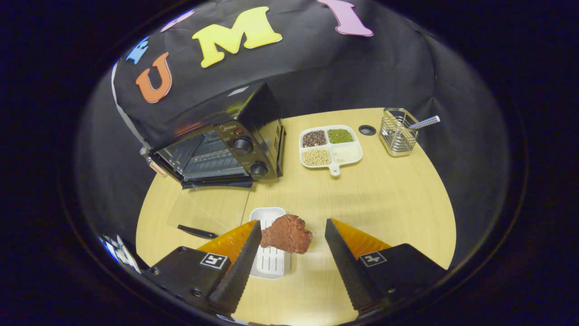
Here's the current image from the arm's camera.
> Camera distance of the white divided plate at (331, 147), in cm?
around 35.8 centimeters
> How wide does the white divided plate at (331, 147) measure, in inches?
around 6.4 inches
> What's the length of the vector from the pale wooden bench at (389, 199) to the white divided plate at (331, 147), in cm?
around 20.3 centimeters
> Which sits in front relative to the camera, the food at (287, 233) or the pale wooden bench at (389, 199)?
the food
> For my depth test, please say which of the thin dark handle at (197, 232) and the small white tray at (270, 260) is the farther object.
the thin dark handle
